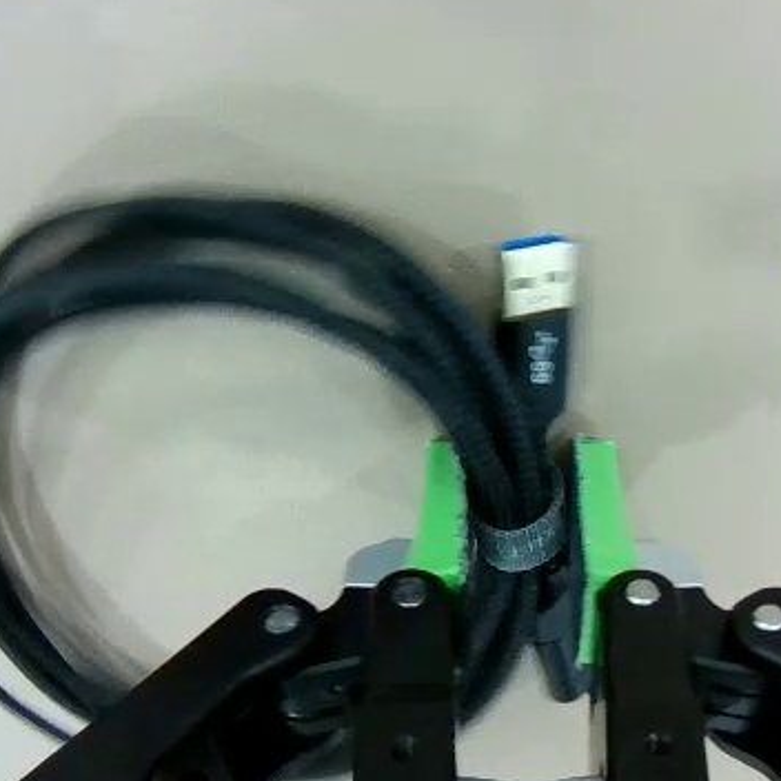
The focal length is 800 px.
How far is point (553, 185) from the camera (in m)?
0.138
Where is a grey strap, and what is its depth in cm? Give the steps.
Position in the image: (524, 546)
Edge pixels: (482, 559), (561, 510)
Size in pixels = √((561 − 482)² + (559 − 510)²) = 93 px
Actual size ≈ 1.7 cm
Depth = focal length × actual size ÷ size in pixels = 800 × 1.7 ÷ 93 = 14.6 cm
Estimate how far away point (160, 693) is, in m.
0.083
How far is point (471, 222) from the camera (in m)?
0.140
